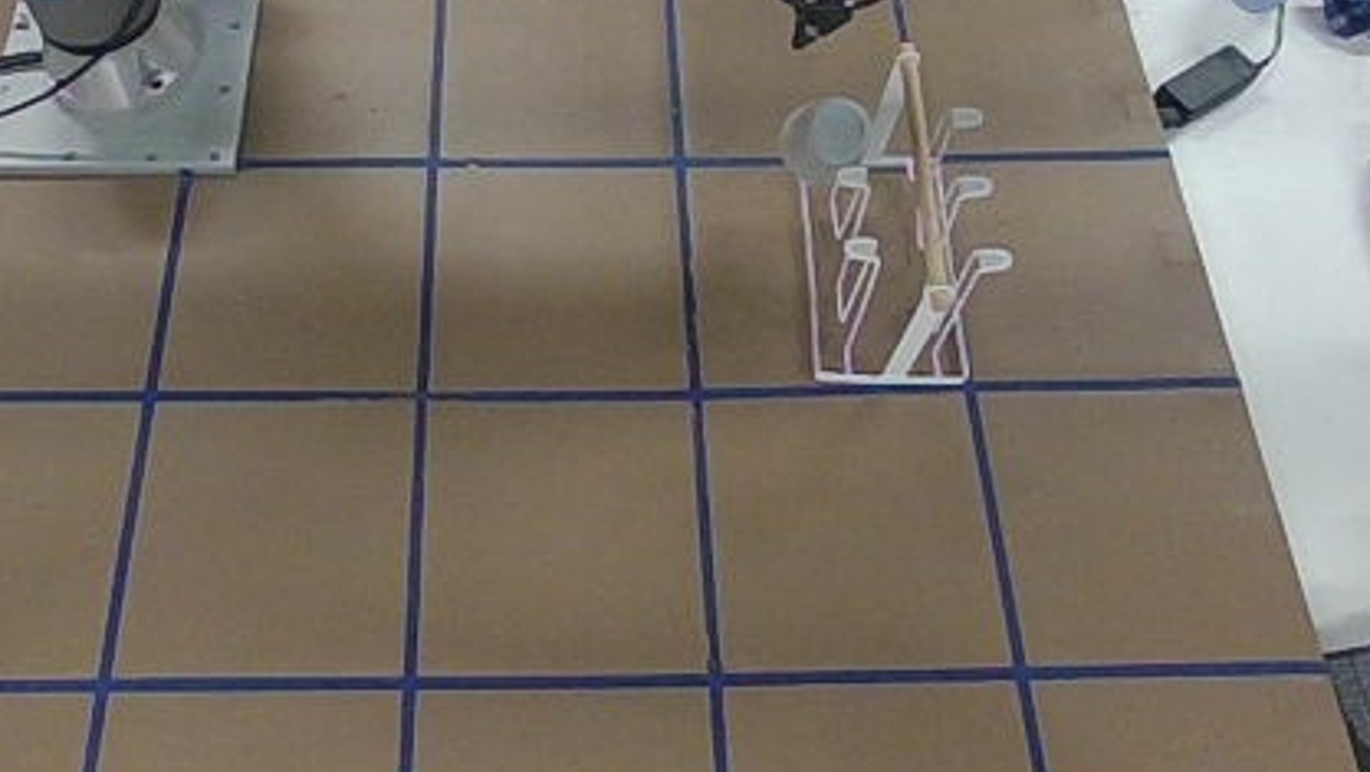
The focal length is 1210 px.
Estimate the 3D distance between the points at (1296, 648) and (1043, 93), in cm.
54.0
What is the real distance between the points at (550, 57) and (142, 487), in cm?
56.5
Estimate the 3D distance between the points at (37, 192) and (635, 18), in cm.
61.6
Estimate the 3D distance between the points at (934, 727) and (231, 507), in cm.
58.4
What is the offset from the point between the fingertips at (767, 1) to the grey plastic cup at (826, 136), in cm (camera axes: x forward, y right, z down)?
4.1, 5.7, 10.5
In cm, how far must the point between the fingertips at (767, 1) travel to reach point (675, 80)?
25.9
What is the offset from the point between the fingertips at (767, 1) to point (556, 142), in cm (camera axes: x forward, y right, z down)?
21.6, -16.7, 9.9
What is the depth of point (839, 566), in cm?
98.2
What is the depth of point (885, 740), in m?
0.920
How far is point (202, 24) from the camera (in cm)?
123.0
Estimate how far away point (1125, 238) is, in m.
1.130
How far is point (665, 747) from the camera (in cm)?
92.1
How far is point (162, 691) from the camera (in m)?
0.944
